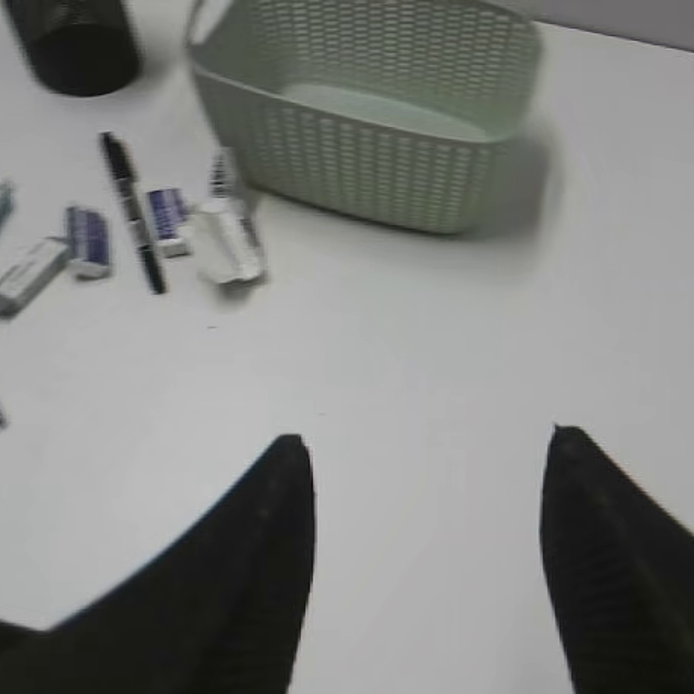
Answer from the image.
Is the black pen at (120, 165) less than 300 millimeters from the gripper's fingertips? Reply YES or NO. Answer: NO
